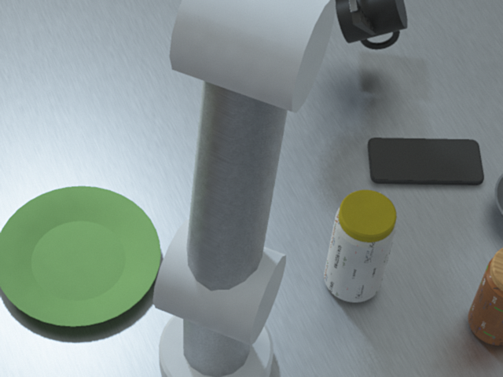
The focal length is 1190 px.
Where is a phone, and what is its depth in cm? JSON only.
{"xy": [425, 161], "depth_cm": 157.5}
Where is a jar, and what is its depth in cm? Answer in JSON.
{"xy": [360, 245], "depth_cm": 134.8}
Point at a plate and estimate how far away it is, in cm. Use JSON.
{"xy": [78, 255], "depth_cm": 146.8}
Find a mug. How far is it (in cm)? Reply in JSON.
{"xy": [378, 17], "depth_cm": 157.5}
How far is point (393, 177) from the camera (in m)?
1.558
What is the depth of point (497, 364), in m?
1.416
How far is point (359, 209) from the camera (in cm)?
135.4
